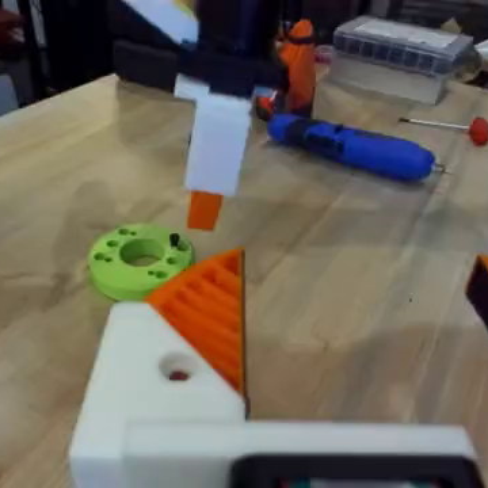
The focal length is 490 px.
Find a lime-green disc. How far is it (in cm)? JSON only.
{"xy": [141, 255], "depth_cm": 44.3}
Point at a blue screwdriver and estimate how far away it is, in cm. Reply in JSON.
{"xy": [382, 155], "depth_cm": 56.7}
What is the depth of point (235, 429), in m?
0.100
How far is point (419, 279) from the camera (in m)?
0.444
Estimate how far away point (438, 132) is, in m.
0.707
